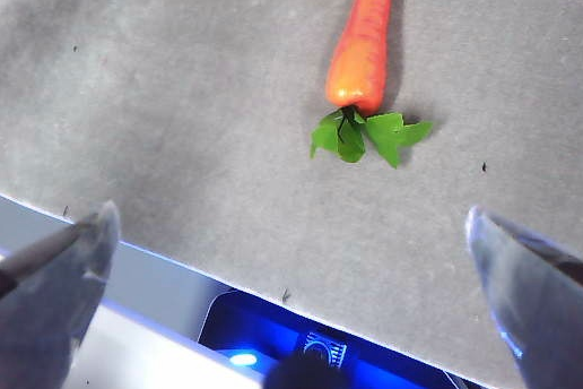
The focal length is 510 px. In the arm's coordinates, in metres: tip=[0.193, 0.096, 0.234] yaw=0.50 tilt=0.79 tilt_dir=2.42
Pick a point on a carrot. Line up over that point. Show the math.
Carrot: at (362, 40)
Going straight down, the gripper lands at: (405, 280)
Error right in the picture ≈ -0.015 m
Error up in the picture ≈ 0.159 m
Picture right, in the arm's axes = (cos(yaw), sin(yaw)) = (cos(0.50), sin(0.50)) = (0.878, 0.479)
Picture up, in the arm's axes = (-sin(yaw), cos(yaw)) = (-0.479, 0.878)
Move = error right · picture right + error up · picture up = -0.015 · (0.878, 0.479) + 0.159 · (-0.479, 0.878) = (-0.089, 0.132) m
Target = tip + move = (0.193, 0.096) + (-0.089, 0.132) = (0.104, 0.228) m
Length of the move = √((-0.089)² + 0.132²) = 0.159 m
Lined up already (within 0.02 m)? 0.159 ≥ 0.02, so no
